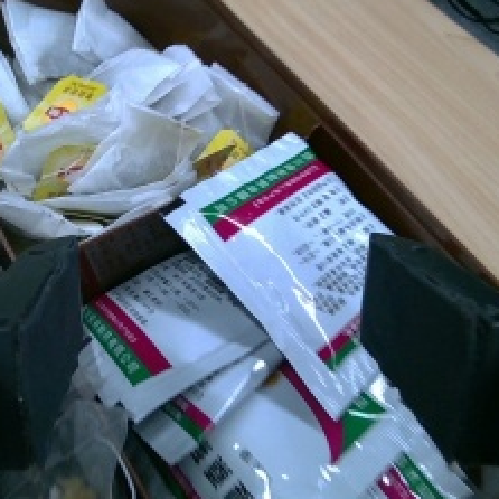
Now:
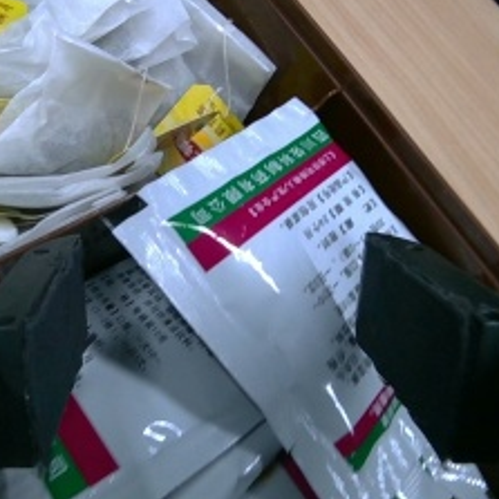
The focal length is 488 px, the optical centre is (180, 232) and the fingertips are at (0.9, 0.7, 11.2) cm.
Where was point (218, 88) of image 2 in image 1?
[237, 130]
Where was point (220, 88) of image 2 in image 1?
[239, 130]
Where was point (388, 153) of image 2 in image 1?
[358, 164]
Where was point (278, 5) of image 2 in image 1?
[276, 71]
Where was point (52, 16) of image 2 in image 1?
[123, 92]
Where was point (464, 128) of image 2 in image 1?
[458, 152]
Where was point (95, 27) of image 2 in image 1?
[150, 97]
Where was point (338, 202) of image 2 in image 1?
[318, 198]
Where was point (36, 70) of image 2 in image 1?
[114, 126]
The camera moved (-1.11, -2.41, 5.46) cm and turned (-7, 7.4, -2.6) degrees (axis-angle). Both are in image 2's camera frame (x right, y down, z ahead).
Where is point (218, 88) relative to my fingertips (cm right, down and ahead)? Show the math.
Same point in image 1: (237, 130)
Lens distortion: small
Without the rotation = (237, 130) rotated by (7, -7.4, 2.6) degrees = (181, 68)
Disparity in x = 181 - 218 = -37 px
Pixels from centre = 181 - 180 = 1 px
Depth = (focal length · move right - pixels from centre · move ahead) / disparity = (488 · (-1.11) - 1 · 5.46) / (-37) = (-541.68 - 5.46) / (-37) = -547.14 / (-37) = 14.8 cm
Right of the camera = (x - centre x) · depth / focal length = (218 - 180) · 14.8 / 488 = 1.2 cm
Down from the camera = (y - centre y) · depth / focal length = (88 - 232) · 14.8 / 488 = -4.4 cm
From the fingertips = (right, down, depth) - fingertips = (1.2, -4.4, 14.8) - (0.9, 0.7, 11.2) = (0.3, -5.1, 3.6) cm
Between the fingers? no
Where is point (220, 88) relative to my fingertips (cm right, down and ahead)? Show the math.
Same point in image 1: (239, 130)
Lens distortion: small
Without the rotation = (239, 130) rotated by (7, -7.4, 2.6) degrees = (183, 68)
Disparity in x = 183 - 220 = -37 px
Pixels from centre = 183 - 180 = 3 px
Depth = (focal length · move right - pixels from centre · move ahead) / disparity = (488 · (-1.11) - 3 · 5.46) / (-37) = (-541.68 - 16.38) / (-37) = -558.06 / (-37) = 15.1 cm
Right of the camera = (x - centre x) · depth / focal length = (220 - 180) · 15.1 / 488 = 1.2 cm
Down from the camera = (y - centre y) · depth / focal length = (88 - 232) · 15.1 / 488 = -4.5 cm
From the fingertips = (right, down, depth) - fingertips = (1.2, -4.5, 15.1) - (0.9, 0.7, 11.2) = (0.3, -5.2, 3.9) cm
Between the fingers? no
